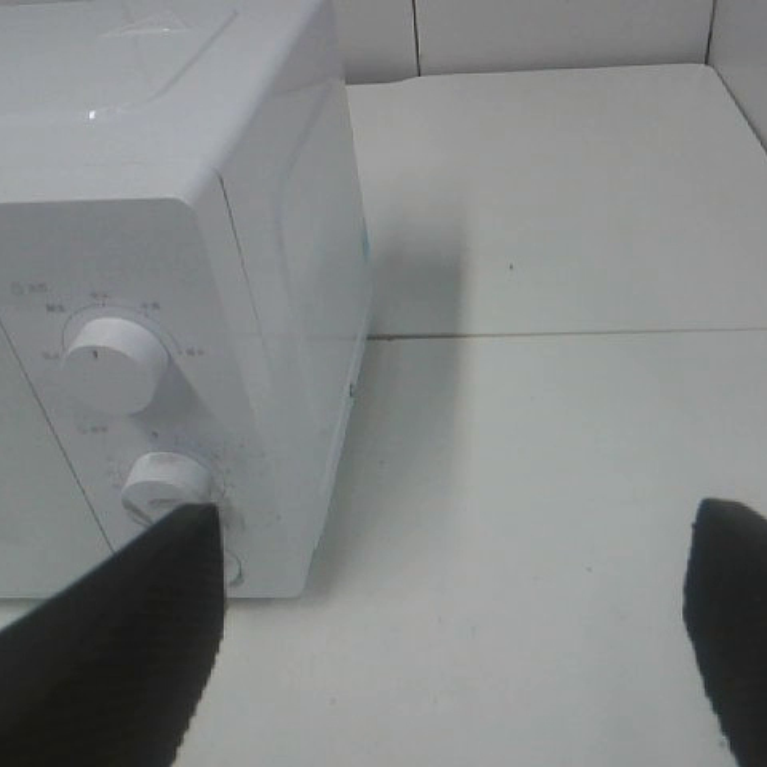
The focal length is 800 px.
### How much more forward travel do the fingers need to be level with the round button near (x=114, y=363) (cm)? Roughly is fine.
approximately 19 cm

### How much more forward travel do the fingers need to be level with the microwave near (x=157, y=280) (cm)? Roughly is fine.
approximately 20 cm

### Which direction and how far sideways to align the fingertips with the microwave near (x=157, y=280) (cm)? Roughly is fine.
left by 11 cm

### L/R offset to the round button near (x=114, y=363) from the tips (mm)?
left by 129 mm

